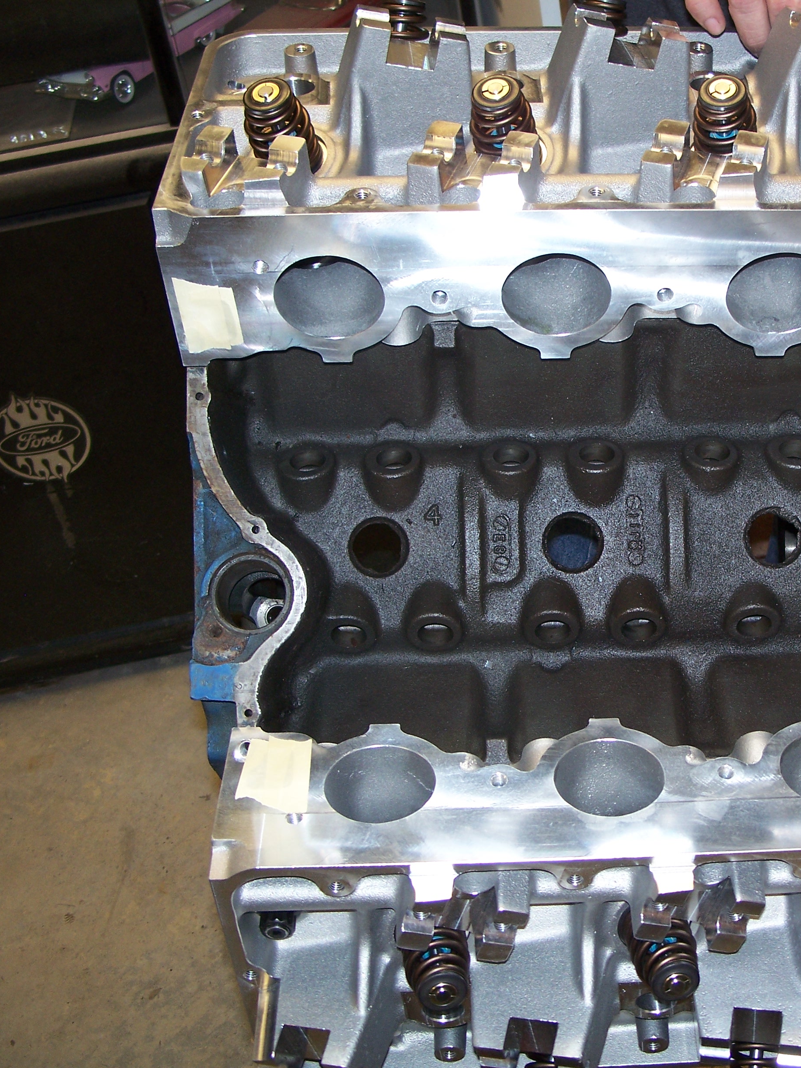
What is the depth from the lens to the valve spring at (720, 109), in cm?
86.6
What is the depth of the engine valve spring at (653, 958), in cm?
84.1
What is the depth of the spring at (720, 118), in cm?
86.6
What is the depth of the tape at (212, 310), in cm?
83.2
